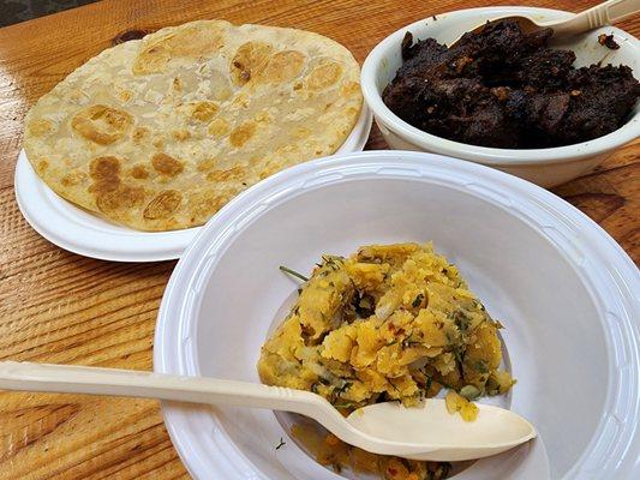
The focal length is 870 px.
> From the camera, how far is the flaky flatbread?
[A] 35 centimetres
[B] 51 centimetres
[B]
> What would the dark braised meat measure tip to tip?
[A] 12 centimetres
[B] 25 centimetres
[A]
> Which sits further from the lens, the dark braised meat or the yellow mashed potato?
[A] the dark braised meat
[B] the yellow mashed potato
[A]
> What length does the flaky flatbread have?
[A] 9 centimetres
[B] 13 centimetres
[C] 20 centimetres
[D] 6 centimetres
[C]
